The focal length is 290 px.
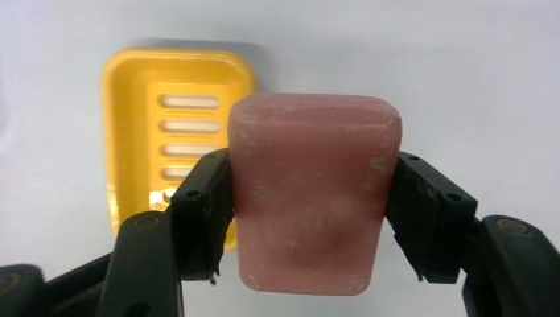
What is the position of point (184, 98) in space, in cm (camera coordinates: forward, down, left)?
(19.9, -4.2, 6.6)

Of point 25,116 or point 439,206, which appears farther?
point 25,116

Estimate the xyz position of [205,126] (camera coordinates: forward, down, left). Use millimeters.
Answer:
(203, -23, 52)

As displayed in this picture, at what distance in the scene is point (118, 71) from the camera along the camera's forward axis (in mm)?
172

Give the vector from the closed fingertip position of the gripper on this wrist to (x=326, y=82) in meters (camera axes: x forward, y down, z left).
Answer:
(0.100, -0.062, -0.026)

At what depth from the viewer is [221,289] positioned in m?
0.239

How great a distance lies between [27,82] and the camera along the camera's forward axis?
0.668 feet

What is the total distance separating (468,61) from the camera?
214 millimetres

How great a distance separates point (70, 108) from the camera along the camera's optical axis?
8.19 inches

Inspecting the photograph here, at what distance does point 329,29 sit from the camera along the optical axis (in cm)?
20.5

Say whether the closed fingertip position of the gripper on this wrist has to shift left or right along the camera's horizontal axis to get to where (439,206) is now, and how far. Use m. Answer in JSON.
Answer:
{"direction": "right", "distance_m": 0.026}

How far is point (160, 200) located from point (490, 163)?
0.845ft

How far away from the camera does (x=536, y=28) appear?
21.2 cm

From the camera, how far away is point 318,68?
0.688 feet

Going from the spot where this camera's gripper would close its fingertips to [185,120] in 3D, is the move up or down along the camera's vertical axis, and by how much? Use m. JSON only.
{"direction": "up", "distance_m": 0.033}

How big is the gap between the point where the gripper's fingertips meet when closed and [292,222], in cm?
3.1

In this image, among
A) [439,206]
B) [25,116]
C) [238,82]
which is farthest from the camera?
[25,116]

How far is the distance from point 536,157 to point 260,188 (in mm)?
260

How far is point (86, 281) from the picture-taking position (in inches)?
2.37

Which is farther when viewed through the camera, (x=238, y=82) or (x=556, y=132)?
(x=556, y=132)

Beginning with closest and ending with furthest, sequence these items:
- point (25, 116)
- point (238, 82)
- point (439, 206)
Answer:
point (439, 206), point (238, 82), point (25, 116)

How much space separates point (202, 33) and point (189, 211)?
0.173 metres

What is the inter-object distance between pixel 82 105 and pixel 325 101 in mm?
203

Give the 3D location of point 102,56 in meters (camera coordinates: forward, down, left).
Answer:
(0.202, -0.072, 0.126)

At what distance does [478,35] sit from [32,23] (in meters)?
0.318

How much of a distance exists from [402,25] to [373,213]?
179 millimetres

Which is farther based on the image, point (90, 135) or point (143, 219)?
point (90, 135)
